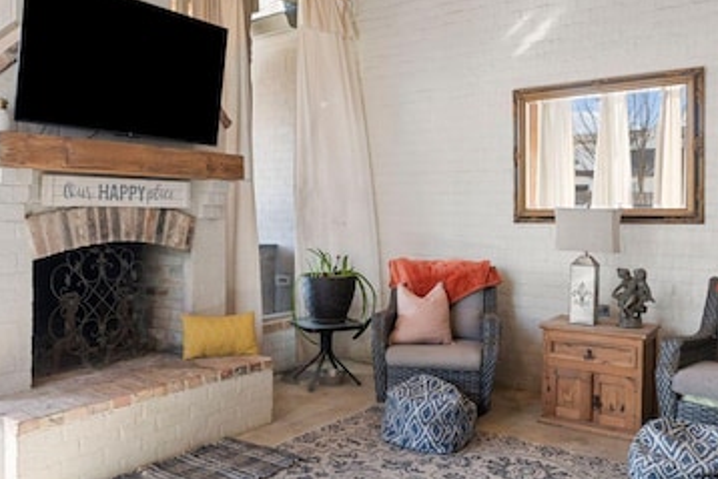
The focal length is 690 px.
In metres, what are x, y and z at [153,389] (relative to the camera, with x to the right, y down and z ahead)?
(-1.00, 0.73, 3.28)

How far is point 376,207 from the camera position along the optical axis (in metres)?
5.43

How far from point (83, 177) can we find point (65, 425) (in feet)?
4.03

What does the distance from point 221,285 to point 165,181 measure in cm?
77

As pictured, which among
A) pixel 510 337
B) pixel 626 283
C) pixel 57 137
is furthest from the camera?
pixel 510 337

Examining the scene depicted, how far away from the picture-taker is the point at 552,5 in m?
4.64

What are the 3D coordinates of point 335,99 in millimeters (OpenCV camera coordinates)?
(-182, -1074, 5265)

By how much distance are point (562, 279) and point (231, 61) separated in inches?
104

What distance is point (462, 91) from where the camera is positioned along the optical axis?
502 cm

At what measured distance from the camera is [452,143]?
508 cm

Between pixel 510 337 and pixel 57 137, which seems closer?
pixel 57 137

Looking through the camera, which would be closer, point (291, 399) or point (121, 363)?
point (121, 363)

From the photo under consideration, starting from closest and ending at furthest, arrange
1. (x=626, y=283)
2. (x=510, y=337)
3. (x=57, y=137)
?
(x=57, y=137) → (x=626, y=283) → (x=510, y=337)

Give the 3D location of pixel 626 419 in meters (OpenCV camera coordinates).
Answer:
(1.46, 0.99, 3.81)

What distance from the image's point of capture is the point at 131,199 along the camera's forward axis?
3609mm

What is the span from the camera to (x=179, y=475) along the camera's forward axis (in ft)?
10.3

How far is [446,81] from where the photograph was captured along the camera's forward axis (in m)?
5.10

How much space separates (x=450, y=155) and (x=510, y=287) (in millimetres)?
1062

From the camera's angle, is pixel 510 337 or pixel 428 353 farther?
pixel 510 337

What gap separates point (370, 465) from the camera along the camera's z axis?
3287 mm

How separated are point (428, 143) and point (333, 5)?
130 centimetres

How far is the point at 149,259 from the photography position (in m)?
4.19

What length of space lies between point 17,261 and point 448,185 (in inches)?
119
